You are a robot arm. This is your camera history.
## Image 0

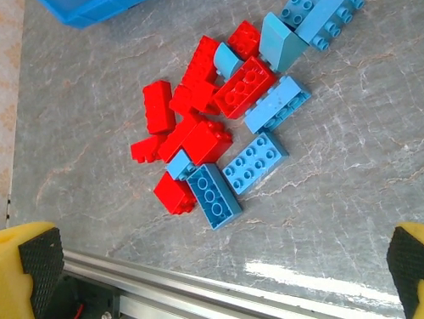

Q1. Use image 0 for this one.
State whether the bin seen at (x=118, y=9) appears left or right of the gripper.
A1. left

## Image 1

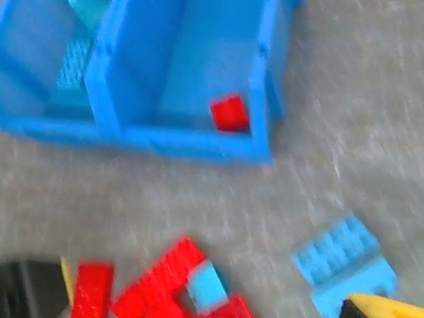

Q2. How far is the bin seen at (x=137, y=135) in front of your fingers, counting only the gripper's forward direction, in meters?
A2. 0.327 meters

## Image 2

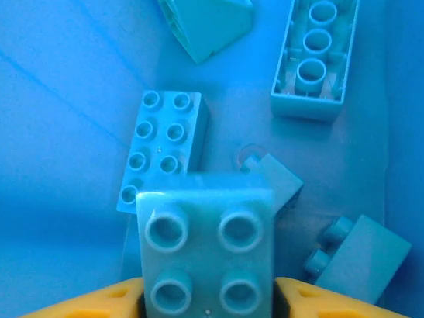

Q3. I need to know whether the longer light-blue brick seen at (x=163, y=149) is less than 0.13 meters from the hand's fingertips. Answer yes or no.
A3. yes

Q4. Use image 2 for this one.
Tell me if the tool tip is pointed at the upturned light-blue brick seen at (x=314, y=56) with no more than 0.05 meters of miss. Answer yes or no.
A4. no

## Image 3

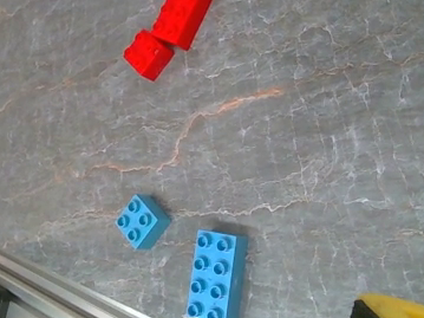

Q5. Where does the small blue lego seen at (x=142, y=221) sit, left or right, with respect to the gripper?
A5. left

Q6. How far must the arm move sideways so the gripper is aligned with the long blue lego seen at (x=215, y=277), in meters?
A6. right by 0.034 meters

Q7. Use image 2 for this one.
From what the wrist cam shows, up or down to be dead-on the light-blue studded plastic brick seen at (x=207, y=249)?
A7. up

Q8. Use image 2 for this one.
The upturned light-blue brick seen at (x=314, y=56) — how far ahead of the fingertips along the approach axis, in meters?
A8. 0.082 meters

